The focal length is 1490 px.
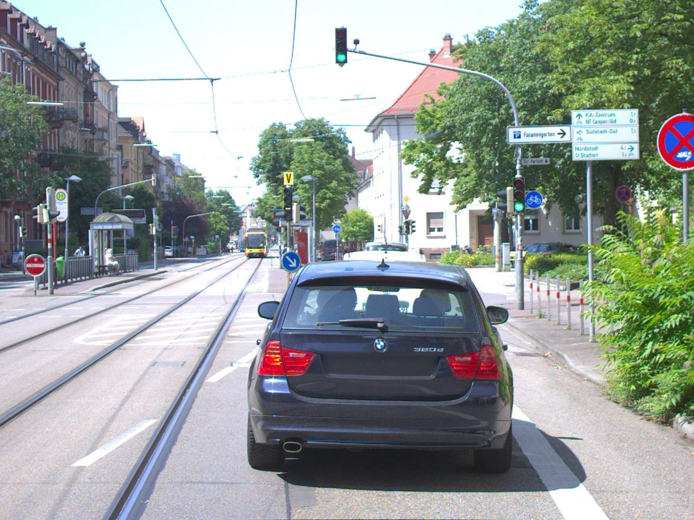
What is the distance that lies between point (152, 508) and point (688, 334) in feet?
23.8

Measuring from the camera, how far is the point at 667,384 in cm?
1360

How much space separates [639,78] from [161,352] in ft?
76.4

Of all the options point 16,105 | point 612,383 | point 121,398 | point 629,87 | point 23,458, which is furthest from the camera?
point 16,105

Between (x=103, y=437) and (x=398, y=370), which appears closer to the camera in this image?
(x=398, y=370)

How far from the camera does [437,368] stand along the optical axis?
905cm

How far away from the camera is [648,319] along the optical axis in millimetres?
14472

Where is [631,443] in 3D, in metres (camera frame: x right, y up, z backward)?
(2.29, -1.47, -11.95)

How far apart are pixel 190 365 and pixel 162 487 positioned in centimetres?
925

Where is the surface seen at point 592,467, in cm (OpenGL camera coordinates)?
(175, -147, -1055)

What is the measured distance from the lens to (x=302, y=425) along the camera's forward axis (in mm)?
8947

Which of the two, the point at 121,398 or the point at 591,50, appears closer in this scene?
the point at 121,398

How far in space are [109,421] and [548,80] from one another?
40384 mm

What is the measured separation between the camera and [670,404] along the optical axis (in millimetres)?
13822

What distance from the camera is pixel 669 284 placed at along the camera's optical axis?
14.1m

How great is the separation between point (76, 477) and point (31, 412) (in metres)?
4.07

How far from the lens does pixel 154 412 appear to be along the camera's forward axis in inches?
524

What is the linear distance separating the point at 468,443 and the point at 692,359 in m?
4.84

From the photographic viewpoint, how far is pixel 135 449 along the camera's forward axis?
1108 cm

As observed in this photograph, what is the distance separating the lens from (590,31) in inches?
1669

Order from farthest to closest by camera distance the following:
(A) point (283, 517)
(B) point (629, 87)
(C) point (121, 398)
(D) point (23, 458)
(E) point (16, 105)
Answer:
(E) point (16, 105), (B) point (629, 87), (C) point (121, 398), (D) point (23, 458), (A) point (283, 517)

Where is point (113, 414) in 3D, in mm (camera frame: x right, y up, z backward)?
(-2089, -1379, -13336)

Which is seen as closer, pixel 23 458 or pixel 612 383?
pixel 23 458
